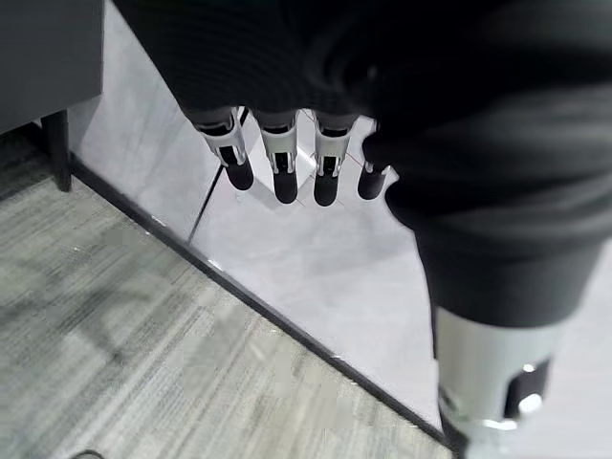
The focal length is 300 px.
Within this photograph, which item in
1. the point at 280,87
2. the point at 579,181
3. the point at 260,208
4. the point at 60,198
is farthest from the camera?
the point at 60,198

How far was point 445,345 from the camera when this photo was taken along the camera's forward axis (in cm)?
8.4

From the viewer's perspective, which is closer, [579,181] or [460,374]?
[579,181]

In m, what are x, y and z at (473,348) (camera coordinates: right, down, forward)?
(0.041, 0.026, 0.077)

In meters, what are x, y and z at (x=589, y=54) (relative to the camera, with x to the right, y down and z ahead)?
(0.037, -0.026, 0.040)

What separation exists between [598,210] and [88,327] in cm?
68.7

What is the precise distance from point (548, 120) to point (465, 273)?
0.106 feet

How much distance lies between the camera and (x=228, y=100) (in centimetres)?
7.7

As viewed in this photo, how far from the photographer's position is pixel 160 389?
21.83 inches

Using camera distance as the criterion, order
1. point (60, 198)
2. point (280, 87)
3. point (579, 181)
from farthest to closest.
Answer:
point (60, 198), point (280, 87), point (579, 181)

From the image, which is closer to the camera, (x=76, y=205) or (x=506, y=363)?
(x=506, y=363)

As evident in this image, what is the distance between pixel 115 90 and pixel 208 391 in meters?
0.556

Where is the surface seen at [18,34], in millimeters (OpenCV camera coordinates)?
(-298, -216, 296)

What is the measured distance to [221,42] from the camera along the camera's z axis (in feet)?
0.203

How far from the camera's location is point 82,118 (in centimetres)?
55.4

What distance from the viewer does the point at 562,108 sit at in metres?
0.044

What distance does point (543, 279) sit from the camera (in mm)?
61

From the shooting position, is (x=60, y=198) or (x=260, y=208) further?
(x=60, y=198)

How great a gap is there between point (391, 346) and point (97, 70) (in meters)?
0.648

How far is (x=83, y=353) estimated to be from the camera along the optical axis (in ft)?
1.718

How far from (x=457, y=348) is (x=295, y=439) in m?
0.667

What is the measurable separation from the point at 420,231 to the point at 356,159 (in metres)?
0.307

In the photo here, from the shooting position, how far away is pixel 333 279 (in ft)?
1.730
